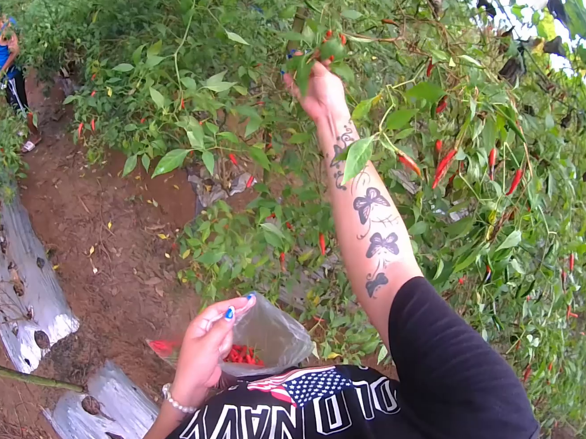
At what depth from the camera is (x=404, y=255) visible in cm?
29.9

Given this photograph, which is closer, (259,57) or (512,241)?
(512,241)

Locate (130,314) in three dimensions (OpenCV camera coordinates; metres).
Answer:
(-0.872, 0.517, 1.216)

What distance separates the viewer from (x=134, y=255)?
4.718 ft

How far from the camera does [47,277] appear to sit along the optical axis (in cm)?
104.3

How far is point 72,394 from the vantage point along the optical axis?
2.426ft

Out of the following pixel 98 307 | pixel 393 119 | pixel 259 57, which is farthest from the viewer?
pixel 98 307

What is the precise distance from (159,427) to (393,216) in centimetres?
40.4

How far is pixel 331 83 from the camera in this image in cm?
35.2

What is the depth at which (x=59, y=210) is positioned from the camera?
1446mm

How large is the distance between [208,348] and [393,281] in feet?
0.723

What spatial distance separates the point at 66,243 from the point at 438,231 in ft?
6.325

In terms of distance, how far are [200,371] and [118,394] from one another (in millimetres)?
1062

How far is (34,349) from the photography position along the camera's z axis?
773 mm

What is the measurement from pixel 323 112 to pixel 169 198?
1533 millimetres

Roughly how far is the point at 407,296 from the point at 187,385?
26.4 cm

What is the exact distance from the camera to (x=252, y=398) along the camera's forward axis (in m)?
0.244

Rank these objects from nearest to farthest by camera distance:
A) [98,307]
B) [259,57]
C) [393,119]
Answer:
1. [393,119]
2. [259,57]
3. [98,307]

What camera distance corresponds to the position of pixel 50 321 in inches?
35.23

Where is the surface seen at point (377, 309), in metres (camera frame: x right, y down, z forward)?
(0.095, 0.098, 0.278)

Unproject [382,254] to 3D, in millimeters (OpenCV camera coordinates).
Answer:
(105, 39, 301)

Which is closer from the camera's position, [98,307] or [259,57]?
[259,57]
